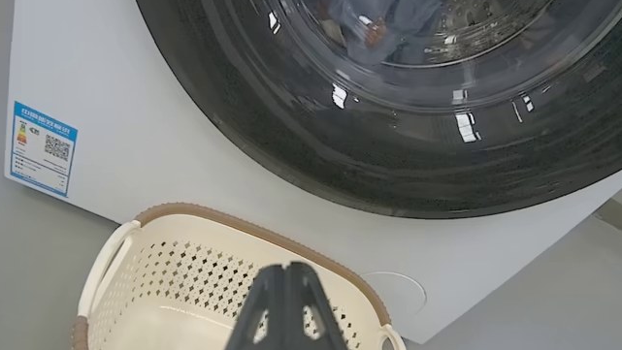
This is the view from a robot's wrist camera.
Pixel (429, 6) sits 47.9 cm from the camera.
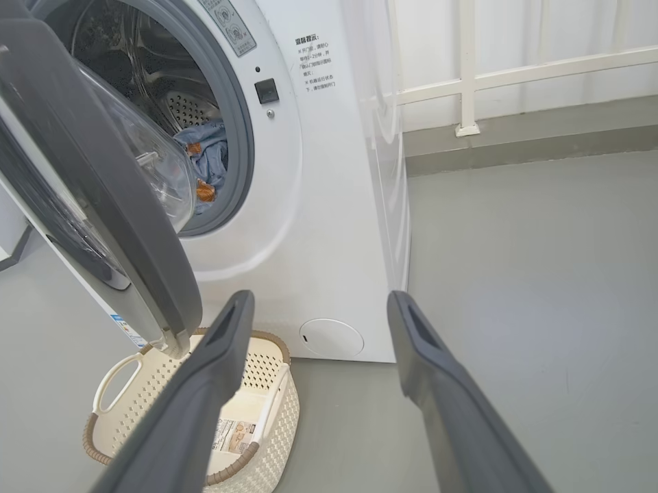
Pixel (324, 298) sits 47.4 cm from the camera.
